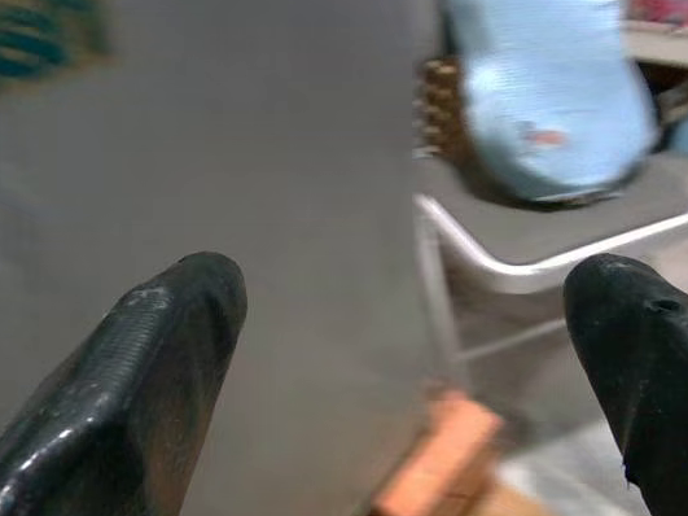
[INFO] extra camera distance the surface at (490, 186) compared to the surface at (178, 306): 758 mm
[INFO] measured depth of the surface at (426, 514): 673 mm
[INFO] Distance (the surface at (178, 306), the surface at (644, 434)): 70 mm
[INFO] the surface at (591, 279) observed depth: 93 mm
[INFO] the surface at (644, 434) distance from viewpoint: 74 mm
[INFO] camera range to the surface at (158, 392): 68 mm
